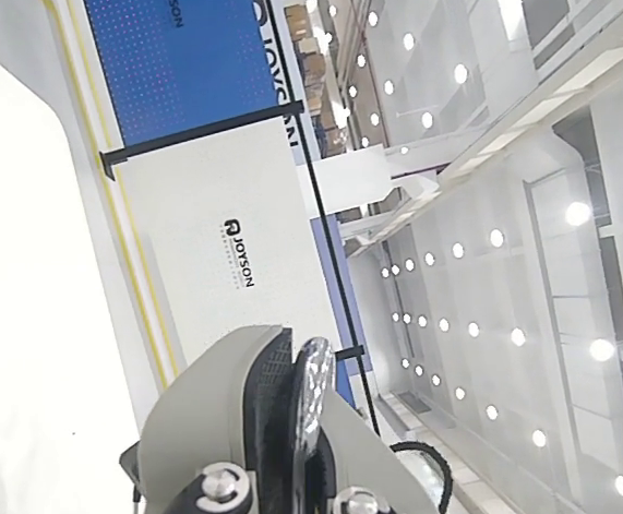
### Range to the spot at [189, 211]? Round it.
I'd say 10 feet.

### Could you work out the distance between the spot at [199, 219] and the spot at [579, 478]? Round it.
Best guess: 35 feet.

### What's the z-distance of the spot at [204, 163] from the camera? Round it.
Somewhere near 10 feet.

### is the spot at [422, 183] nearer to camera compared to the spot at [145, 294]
no

